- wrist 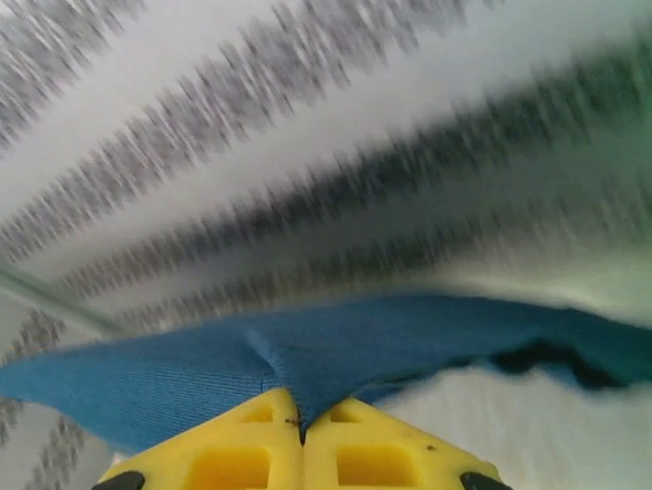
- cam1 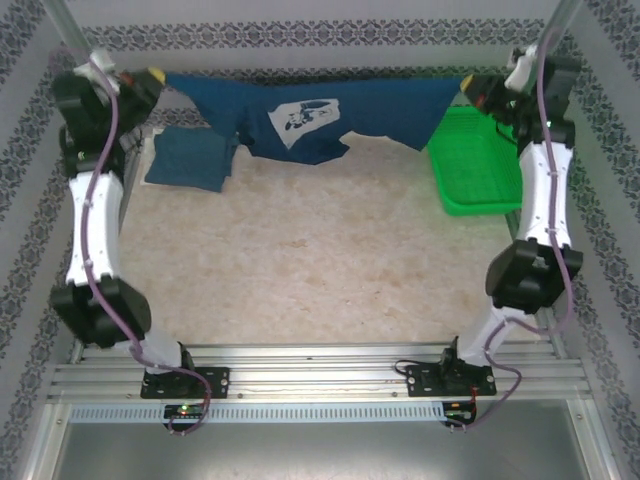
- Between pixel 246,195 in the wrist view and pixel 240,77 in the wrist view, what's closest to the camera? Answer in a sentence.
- Pixel 240,77 in the wrist view is closer.
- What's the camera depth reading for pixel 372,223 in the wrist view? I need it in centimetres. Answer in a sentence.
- It's 52.2 cm away.
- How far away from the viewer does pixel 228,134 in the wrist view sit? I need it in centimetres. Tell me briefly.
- 45.0 cm or so.
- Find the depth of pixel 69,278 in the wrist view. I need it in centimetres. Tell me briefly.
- Depth: 85.8 cm.
